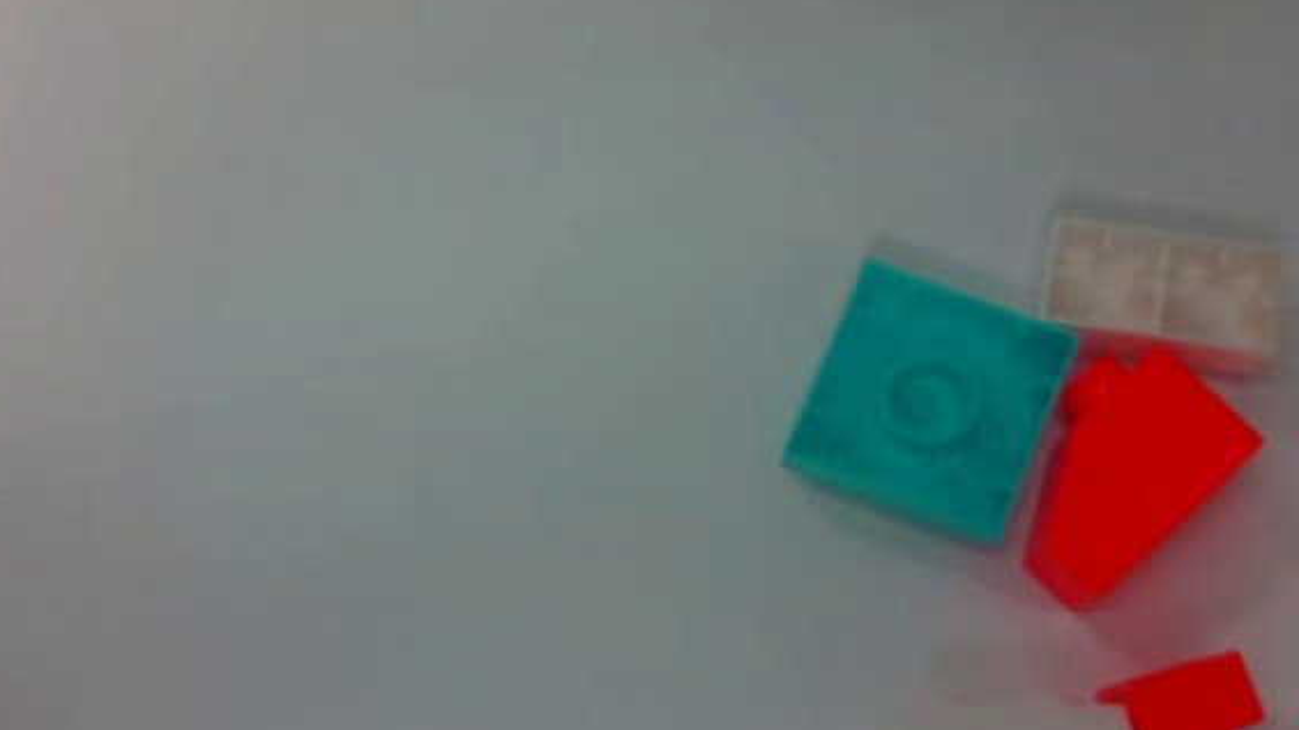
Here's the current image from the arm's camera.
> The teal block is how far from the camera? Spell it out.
twenty centimetres
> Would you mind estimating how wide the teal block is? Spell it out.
three centimetres
